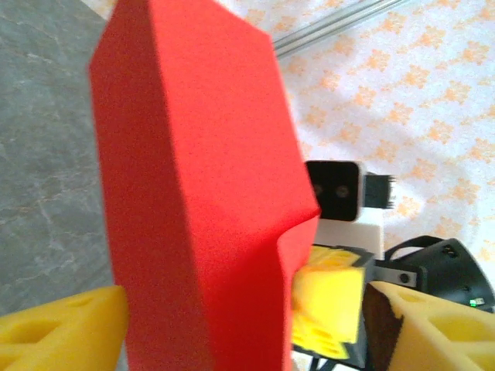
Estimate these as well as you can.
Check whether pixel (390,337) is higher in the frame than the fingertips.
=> No
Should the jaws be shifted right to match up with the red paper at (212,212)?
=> No
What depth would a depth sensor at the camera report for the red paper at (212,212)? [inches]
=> Around 4.0 inches
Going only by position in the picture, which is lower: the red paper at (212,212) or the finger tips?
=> The finger tips
